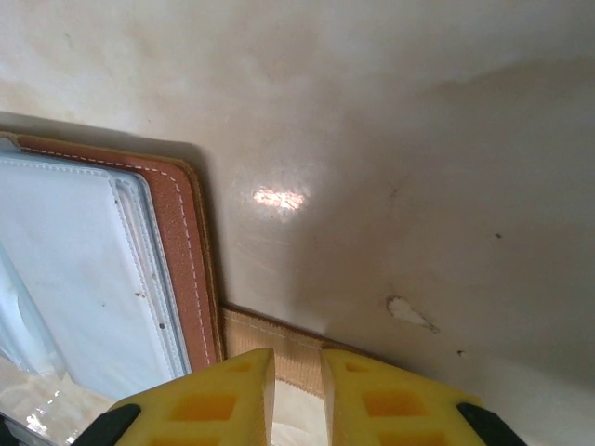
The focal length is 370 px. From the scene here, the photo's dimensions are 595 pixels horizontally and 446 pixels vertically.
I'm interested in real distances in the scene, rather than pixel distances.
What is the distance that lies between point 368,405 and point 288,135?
54 millimetres

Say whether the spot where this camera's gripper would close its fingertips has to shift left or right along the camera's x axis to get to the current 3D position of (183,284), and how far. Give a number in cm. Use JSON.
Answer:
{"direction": "left", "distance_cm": 3.0}

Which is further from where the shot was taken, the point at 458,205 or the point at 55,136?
the point at 55,136

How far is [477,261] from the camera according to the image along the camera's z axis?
0.065 metres

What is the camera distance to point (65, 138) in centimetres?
9.5

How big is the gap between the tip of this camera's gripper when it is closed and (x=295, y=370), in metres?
0.007

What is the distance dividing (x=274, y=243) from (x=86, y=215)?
4.8 centimetres

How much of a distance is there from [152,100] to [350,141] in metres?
0.044

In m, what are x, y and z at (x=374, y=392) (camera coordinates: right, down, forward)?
(0.015, 0.032, 0.070)

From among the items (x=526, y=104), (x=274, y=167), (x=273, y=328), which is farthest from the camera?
(x=273, y=328)

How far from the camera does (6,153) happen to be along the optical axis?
0.095 metres

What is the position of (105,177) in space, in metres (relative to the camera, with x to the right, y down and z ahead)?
(-0.043, -0.011, 0.082)

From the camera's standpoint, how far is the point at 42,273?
111 mm

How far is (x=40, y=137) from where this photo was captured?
3.86 inches

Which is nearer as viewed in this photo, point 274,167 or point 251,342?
point 274,167

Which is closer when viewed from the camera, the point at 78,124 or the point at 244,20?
the point at 244,20

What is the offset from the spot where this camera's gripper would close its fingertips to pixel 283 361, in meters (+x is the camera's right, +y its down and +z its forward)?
(-0.005, 0.001, 0.006)

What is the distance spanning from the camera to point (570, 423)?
0.239 ft

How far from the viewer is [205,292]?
9.2 centimetres

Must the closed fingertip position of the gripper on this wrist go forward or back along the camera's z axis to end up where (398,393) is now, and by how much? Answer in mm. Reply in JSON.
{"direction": "back", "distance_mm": 24}

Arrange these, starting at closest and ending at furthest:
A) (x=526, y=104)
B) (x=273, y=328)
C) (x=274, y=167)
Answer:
1. (x=526, y=104)
2. (x=274, y=167)
3. (x=273, y=328)

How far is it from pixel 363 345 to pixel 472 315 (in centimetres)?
2.6

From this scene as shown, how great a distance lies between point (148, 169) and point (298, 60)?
0.136 ft

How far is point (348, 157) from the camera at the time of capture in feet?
0.216

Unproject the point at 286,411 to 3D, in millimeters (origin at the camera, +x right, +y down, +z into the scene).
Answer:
(-3, 57, 112)

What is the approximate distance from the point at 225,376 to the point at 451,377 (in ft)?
0.160

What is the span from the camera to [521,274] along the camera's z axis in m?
0.063
